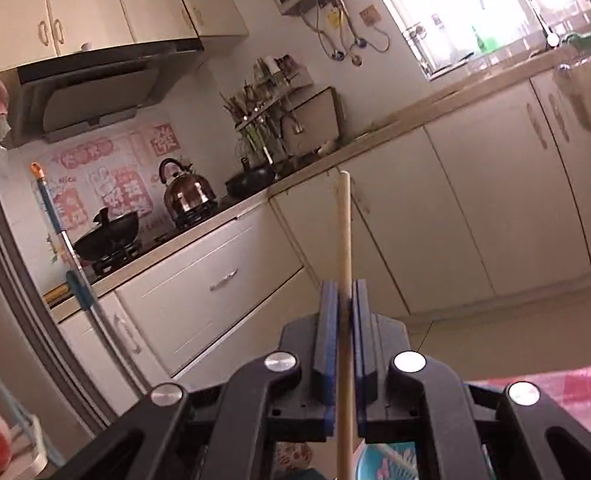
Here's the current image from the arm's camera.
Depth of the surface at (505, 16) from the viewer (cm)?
The depth is 111.1 centimetres.
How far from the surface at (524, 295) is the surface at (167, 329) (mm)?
Estimated: 1196 millimetres.
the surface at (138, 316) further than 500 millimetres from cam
Yes
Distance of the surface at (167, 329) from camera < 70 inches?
Yes
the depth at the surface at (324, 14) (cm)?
Close to 154.0 centimetres.
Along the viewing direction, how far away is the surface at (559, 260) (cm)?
Its depth is about 93.2 centimetres.
